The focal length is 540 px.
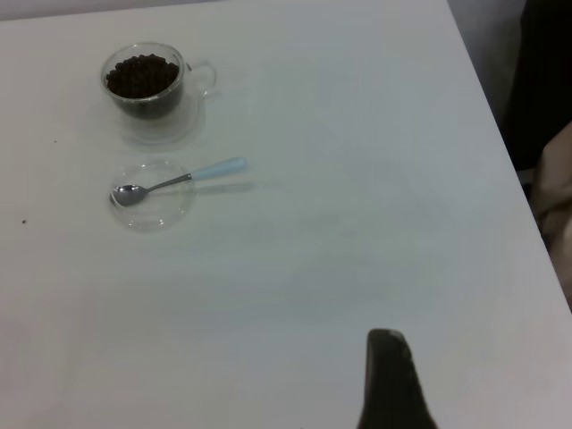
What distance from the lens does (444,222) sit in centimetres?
54.7

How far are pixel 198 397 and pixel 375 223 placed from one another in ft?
0.776

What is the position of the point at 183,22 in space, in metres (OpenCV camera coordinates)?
(-0.128, -0.257, 0.714)

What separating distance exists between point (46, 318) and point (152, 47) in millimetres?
306

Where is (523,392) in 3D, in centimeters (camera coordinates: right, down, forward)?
(20.2, 14.5, 45.9)

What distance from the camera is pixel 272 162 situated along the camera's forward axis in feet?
1.945

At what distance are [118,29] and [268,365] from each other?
0.486m

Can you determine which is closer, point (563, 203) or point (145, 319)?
point (145, 319)

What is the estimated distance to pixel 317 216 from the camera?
0.554 meters

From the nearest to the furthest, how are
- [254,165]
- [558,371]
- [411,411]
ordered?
[411,411] → [558,371] → [254,165]

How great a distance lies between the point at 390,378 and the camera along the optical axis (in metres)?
0.101

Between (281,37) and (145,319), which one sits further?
(281,37)

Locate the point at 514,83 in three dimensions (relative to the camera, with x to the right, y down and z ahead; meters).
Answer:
(0.406, -0.238, 0.957)

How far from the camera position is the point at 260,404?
1.509ft

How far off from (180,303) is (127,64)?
0.275 metres

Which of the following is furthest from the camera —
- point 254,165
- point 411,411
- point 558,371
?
point 254,165

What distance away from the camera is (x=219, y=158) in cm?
59.7

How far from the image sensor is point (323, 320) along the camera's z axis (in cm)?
49.7

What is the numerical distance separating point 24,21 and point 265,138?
38.4 centimetres

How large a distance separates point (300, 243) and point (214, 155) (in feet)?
0.482

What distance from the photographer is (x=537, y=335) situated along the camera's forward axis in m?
0.485

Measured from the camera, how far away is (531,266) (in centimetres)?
51.9

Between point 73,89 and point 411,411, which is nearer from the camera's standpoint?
point 411,411
